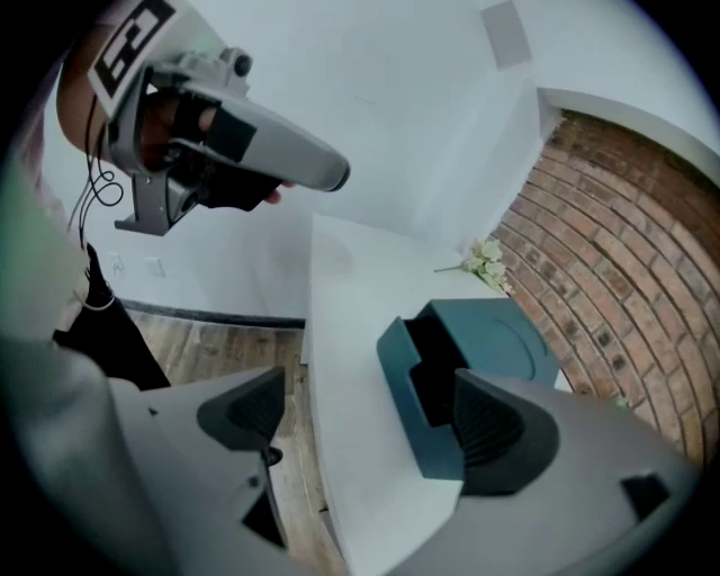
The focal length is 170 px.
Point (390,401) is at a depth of 5.5 inches.
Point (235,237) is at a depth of 20.5 inches.
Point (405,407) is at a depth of 4.9 inches.
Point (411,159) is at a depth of 18.2 inches.
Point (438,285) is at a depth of 13.0 inches.
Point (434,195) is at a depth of 21.8 inches.
